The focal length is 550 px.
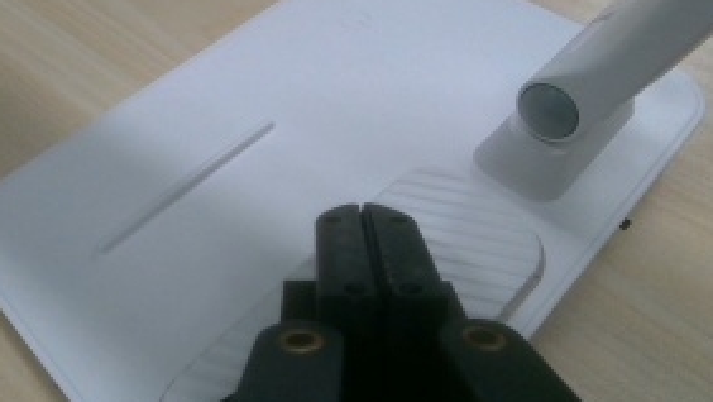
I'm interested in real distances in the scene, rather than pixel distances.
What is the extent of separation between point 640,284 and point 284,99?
10.5 centimetres

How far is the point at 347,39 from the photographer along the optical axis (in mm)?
170

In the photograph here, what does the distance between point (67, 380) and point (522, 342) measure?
0.089 meters

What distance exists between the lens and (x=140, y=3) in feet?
0.651

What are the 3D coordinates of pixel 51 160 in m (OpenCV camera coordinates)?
(-0.080, -0.011, 0.137)

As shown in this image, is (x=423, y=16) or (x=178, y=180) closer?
(x=178, y=180)

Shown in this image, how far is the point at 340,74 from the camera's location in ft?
0.526

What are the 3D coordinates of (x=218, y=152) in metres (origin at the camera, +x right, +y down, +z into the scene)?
(-0.036, -0.012, 0.141)

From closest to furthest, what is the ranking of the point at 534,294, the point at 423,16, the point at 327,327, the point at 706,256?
1. the point at 327,327
2. the point at 534,294
3. the point at 706,256
4. the point at 423,16

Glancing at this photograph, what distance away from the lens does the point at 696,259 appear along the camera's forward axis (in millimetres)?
150

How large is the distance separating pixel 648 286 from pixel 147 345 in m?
0.122

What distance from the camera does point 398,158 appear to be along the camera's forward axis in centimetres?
14.2

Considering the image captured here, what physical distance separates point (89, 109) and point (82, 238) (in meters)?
0.061

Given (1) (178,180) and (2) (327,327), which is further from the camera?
(1) (178,180)

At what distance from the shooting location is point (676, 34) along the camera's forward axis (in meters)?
0.098

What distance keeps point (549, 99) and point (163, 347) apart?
0.096 metres

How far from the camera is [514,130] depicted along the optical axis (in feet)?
0.431

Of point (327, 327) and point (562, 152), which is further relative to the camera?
point (562, 152)

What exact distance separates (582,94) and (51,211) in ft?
0.403

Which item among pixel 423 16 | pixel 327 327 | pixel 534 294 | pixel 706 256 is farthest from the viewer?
pixel 423 16

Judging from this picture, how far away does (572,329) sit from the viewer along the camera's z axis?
13.6 centimetres

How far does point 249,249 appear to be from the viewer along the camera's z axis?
0.125 metres

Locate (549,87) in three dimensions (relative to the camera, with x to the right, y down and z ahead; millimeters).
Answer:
(40, -23, 118)
